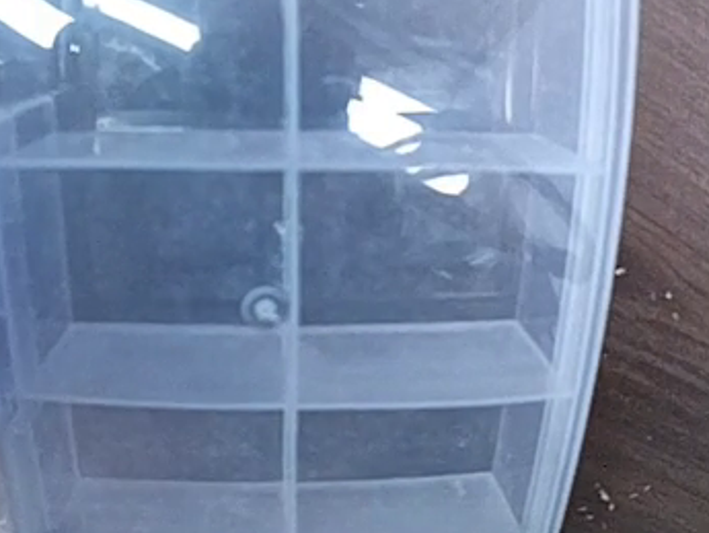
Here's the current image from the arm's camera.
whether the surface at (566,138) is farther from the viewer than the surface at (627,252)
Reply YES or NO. NO
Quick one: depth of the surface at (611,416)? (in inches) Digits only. 8.6
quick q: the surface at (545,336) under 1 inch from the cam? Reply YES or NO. NO
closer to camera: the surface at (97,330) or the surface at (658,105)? surface at (97,330)
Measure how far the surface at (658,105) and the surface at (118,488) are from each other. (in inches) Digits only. 9.6
